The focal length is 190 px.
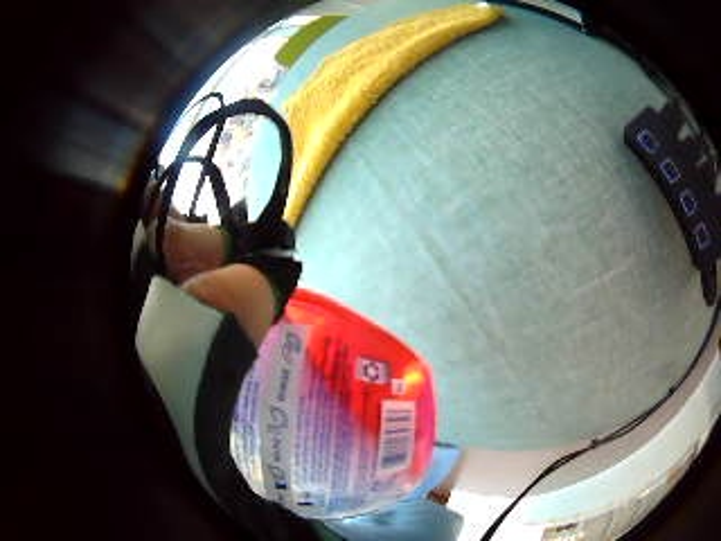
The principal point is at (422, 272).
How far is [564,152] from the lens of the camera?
0.067 metres

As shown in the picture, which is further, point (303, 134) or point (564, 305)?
point (303, 134)

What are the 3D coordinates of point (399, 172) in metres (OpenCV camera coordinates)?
(-0.016, -0.069, 0.115)

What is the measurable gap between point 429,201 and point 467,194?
2.5 cm

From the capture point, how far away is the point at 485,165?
0.297 ft

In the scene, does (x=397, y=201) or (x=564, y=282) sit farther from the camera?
(x=397, y=201)

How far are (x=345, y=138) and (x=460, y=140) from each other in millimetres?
107

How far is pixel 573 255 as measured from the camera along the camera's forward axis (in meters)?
0.080

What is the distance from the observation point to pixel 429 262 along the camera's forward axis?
0.394 ft

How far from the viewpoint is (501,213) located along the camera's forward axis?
0.307 ft

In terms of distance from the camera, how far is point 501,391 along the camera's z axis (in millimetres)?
118

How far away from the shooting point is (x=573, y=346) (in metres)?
0.088

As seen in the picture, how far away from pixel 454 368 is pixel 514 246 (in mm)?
100

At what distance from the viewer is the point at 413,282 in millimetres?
129

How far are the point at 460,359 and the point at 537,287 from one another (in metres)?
0.075

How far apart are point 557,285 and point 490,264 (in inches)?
1.69

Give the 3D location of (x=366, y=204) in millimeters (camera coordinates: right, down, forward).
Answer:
(-44, -53, 133)

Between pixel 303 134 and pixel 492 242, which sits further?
pixel 303 134

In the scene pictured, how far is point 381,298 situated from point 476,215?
95mm

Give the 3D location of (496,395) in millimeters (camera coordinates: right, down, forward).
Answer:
(60, 100, 121)

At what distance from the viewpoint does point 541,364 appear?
0.100m
